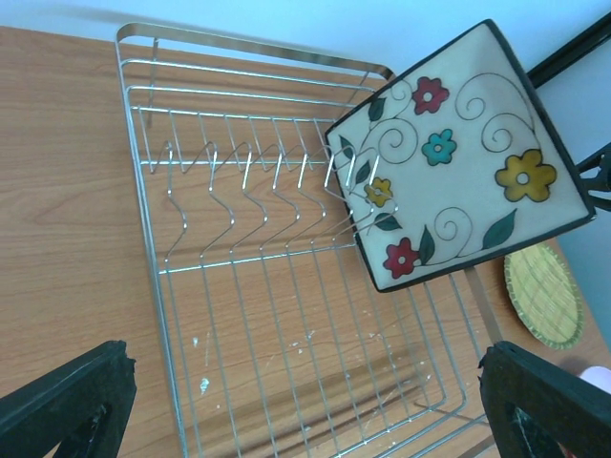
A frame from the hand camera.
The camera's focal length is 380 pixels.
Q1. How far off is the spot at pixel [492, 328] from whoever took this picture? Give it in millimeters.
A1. about 368 mm

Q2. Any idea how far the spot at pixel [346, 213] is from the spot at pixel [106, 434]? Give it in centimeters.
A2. about 41.4 cm

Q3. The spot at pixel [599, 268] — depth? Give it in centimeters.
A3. about 68.7 cm

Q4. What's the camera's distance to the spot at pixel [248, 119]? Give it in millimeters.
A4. about 461 mm

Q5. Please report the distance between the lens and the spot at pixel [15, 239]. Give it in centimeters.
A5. about 30.3 cm

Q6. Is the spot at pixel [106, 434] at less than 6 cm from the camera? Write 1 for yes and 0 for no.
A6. 0

